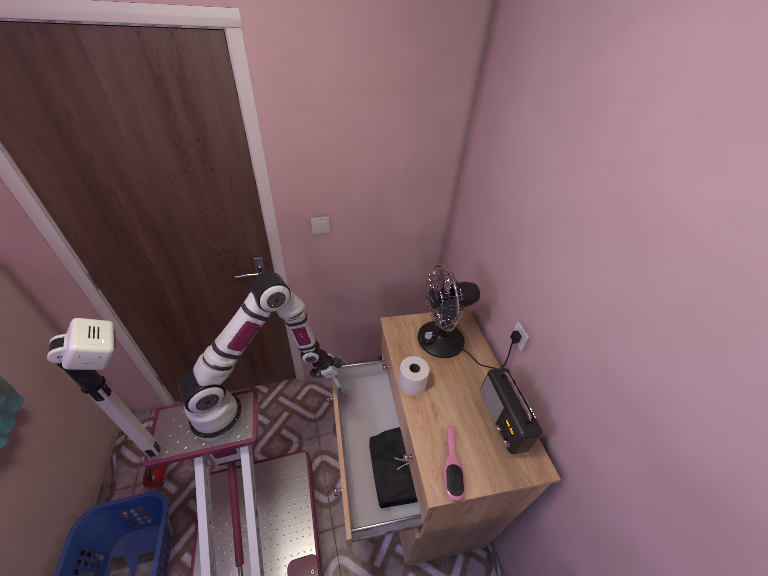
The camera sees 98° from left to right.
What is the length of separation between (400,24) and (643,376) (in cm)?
134.4

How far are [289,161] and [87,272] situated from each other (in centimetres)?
104.2

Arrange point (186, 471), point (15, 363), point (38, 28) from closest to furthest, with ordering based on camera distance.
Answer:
point (38, 28)
point (15, 363)
point (186, 471)

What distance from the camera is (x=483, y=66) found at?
4.478 ft

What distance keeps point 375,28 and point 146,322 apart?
5.690ft

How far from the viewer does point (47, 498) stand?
1.44m

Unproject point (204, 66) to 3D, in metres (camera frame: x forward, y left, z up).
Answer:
(1.150, 0.614, 0.757)

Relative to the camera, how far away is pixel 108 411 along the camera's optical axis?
2.974 ft

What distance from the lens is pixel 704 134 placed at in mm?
624

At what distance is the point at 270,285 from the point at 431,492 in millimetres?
802

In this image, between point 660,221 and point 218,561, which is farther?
point 218,561

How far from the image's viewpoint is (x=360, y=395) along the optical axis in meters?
1.71

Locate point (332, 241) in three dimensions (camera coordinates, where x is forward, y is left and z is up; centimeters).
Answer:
(172.3, 26.4, 23.8)

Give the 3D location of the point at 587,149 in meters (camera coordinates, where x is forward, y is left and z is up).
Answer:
(0.890, -0.539, 0.367)

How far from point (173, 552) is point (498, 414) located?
5.677 feet

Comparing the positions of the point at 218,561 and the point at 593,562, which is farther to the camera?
the point at 218,561

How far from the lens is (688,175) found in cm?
65.7

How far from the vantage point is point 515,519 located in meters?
1.44

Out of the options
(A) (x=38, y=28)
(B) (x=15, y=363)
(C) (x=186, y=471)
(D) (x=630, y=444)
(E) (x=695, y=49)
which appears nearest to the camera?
(E) (x=695, y=49)

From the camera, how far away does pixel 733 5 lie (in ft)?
1.86

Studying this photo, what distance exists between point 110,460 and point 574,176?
2.60 metres

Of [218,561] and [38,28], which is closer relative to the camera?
[38,28]

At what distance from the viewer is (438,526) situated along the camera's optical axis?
1.24 meters
